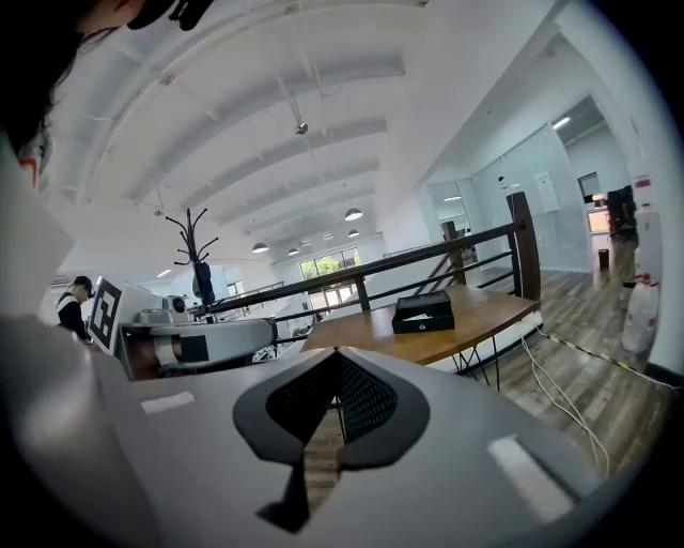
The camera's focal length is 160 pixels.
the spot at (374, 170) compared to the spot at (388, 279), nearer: The spot at (388, 279)
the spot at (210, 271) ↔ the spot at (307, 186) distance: 4.03 meters
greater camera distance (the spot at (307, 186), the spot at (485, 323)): The spot at (307, 186)
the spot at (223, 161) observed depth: 2.58 meters
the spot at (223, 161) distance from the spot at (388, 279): 4.04 meters
